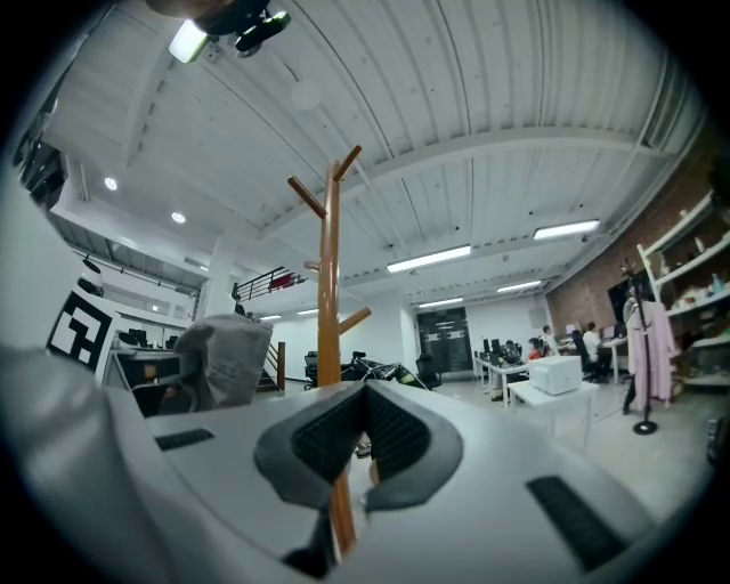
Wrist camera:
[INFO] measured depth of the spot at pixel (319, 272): 0.3 metres.
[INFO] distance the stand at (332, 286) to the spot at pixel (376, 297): 4.2 metres.
